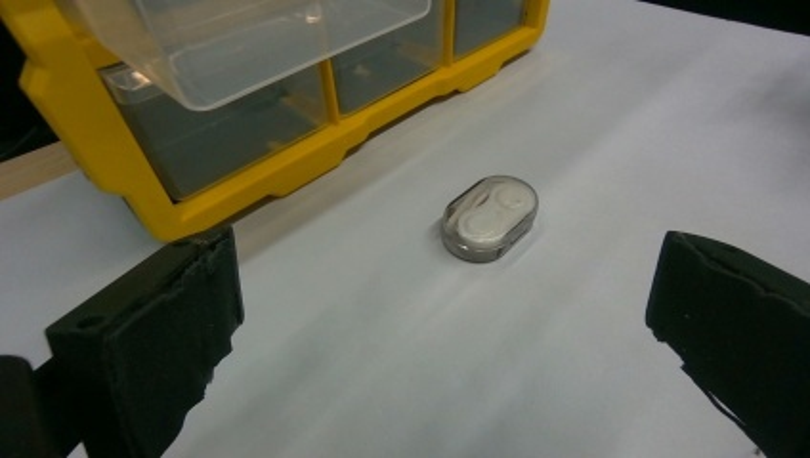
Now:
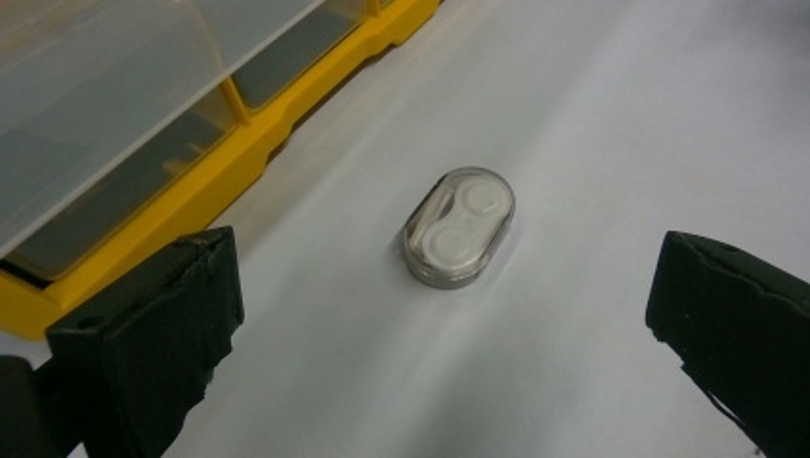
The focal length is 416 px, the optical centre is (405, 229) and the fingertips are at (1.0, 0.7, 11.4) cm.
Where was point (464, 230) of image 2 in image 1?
[493, 218]
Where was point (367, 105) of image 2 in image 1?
[430, 130]
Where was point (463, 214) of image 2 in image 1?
[494, 207]
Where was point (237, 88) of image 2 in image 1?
[337, 98]
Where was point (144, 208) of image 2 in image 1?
[248, 168]
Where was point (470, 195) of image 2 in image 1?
[502, 195]
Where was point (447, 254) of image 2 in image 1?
[476, 232]
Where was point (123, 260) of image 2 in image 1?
[227, 199]
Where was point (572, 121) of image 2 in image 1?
[600, 159]
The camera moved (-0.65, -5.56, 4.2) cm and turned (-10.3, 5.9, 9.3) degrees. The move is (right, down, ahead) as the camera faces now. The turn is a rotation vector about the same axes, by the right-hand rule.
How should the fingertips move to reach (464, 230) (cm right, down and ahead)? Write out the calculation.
Match in image 1: (493, 218)
Lens distortion: small
Corrected for the turn = (493, 218) rotated by (10.3, -5.9, -9.3) degrees = (442, 132)
Parallax in y = 132 - 230 = -98 px
Pixels from centre = 132 - 229 = -97 px
Depth = (focal length × move down - pixels from centre × move ahead) / parallax = (416 × (-5.56) - (-97) × 4.2) / (-98) = (-2312.96 - (-407.4)) / (-98) = -1905.56 / (-98) = 19.4 cm
Right of the camera = (x - centre x) × depth / focal length = (464 - 405) × 19.4 / 416 = 2.8 cm
Down from the camera = (y - centre y) × depth / focal length = (230 - 229) × 19.4 / 416 = 0.0 cm
Offset = (right, down, depth) - fingertips = (2.8, 0.0, 19.4) - (1.0, 0.7, 11.4) = (1.8, -0.7, 8.0) cm
Is that point where the fingertips would close? no
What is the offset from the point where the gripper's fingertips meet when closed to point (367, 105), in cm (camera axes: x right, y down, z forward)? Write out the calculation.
Match in image 1: (430, 130)
Lens distortion: small
Corrected for the turn = (430, 130) rotated by (10.3, -5.9, -9.3) degrees = (364, 47)
Parallax in y = 47 - 105 = -58 px
Pixels from centre = 47 - 229 = -182 px
Depth = (focal length × move down - pixels from centre × move ahead) / parallax = (416 × (-5.56) - (-182) × 4.2) / (-58) = (-2312.96 - (-764.4)) / (-58) = -1548.56 / (-58) = 26.7 cm
Right of the camera = (x - centre x) × depth / focal length = (367 - 405) × 26.7 / 416 = -2.4 cm
Down from the camera = (y - centre y) × depth / focal length = (105 - 229) × 26.7 / 416 = -8.0 cm
Offset = (right, down, depth) - fingertips = (-2.4, -8.0, 26.7) - (1.0, 0.7, 11.4) = (-3.4, -8.7, 15.3) cm
Is that point where the fingertips would close? no
